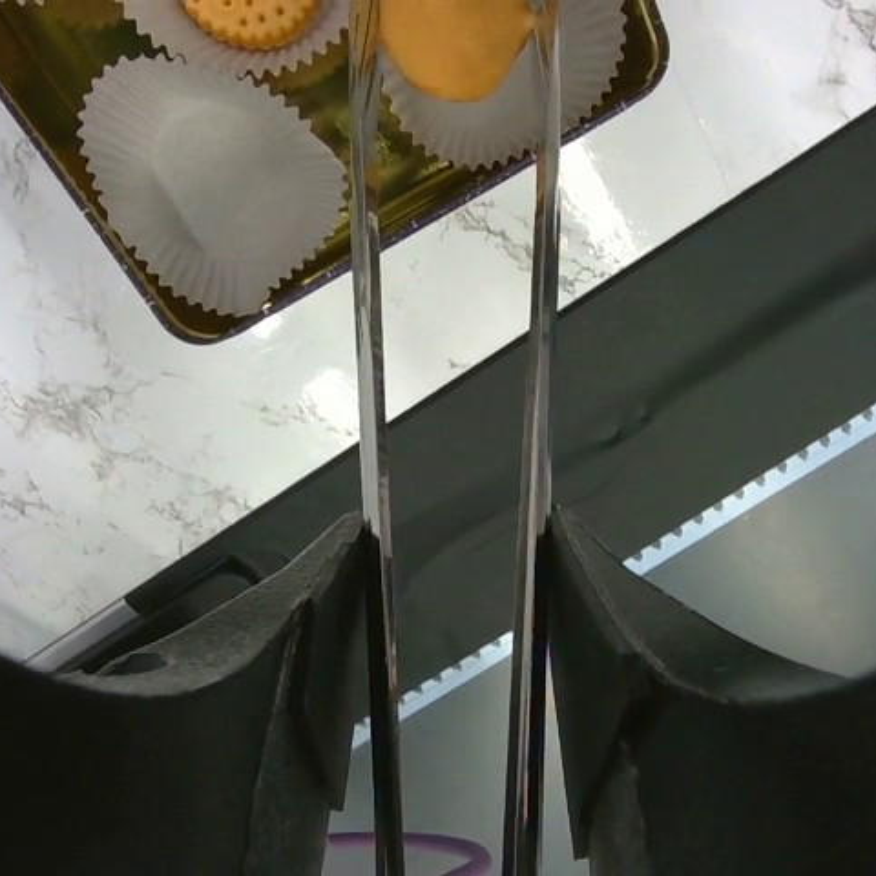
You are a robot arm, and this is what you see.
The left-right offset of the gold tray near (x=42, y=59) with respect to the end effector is 0.130 m to the left.
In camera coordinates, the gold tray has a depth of 0.223 m.
